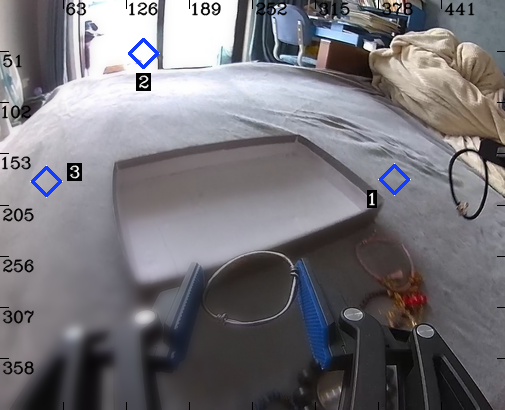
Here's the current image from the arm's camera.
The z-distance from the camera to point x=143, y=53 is 2.2 m.
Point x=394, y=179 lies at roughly 0.4 m from the camera.
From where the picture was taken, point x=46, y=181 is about 0.3 m away.
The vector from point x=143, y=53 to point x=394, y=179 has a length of 2.8 m.
